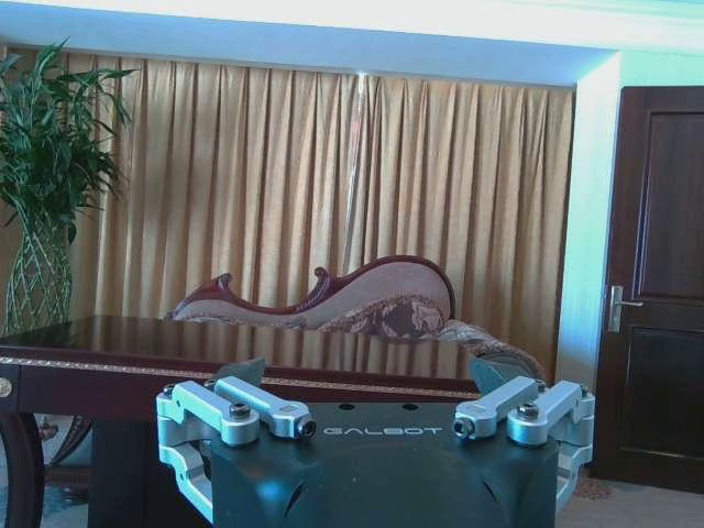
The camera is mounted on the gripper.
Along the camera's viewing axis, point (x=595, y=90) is 2.51 metres out.
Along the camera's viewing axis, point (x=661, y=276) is 2.15 metres out.
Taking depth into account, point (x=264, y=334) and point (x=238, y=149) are 2.17 metres apart.
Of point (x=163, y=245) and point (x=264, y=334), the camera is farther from point (x=163, y=245).
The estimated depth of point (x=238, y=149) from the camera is 3.09 metres.
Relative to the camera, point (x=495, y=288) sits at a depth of 3.15 metres.
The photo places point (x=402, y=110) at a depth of 3.13 metres.
